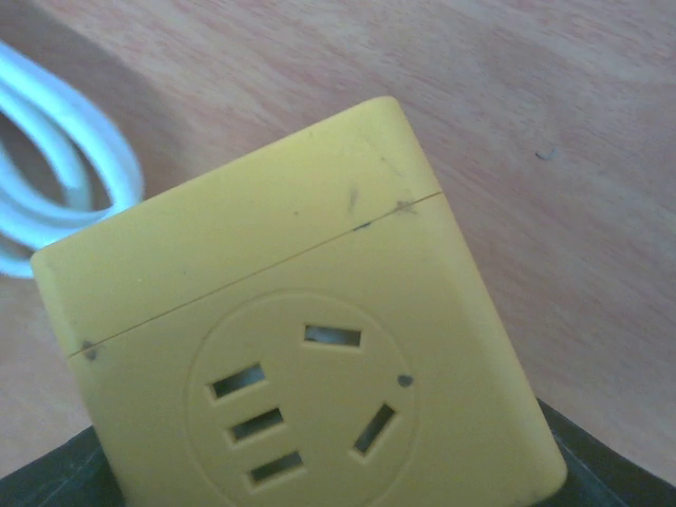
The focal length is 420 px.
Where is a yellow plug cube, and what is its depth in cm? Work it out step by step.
Location: (282, 338)
Edges: (107, 456), (483, 287)
Apparent size = √((483 - 107)² + (456 - 287)²) = 412 px
Actual size ≈ 5.8 cm
Distance = focal length × actual size / apparent size = 420 × 5.8 / 412 = 5.9 cm
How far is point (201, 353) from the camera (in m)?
0.057
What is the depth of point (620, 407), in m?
0.118
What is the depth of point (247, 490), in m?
0.057
